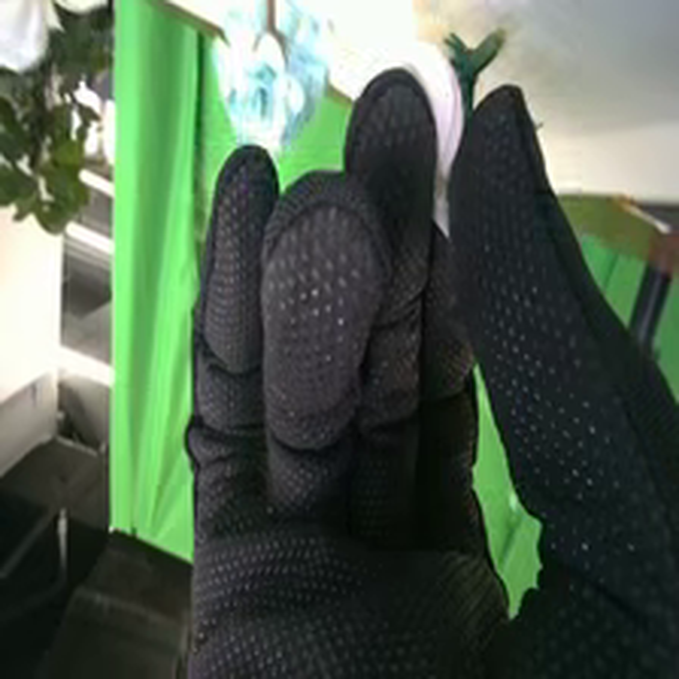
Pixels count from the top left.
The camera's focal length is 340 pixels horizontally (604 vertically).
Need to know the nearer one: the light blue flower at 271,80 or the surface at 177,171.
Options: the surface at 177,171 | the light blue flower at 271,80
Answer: the light blue flower at 271,80
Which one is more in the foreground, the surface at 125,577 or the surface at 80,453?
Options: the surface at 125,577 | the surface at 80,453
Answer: the surface at 125,577
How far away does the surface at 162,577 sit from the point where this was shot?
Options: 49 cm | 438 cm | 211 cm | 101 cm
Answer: 211 cm
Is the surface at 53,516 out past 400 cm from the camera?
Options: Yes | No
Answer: No
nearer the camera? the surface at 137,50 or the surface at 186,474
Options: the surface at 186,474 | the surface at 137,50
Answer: the surface at 137,50
